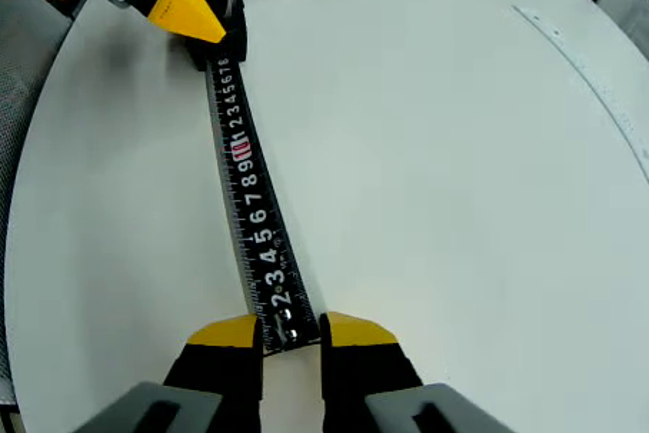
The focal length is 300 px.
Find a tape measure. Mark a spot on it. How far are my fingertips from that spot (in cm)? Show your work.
Where the fingertips would meet: at (303, 311), depth: about 12.5 cm
Tape measure: at (272, 283), depth: about 11.8 cm
Forward = object depth - fingertip depth = 11.8 - 12.5 = -0.7 cm
Right of the fingertips: about -1.3 cm
Down from the fingertips: about -1.7 cm
Total distance = sqrt(forward^2 + right^2 + down^2) = sqrt((-0.7)^2 + (-1.3)^2 + (-1.7)^2) = 2.3 cm
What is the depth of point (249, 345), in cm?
8.1
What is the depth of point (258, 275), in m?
0.12
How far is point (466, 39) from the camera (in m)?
0.23
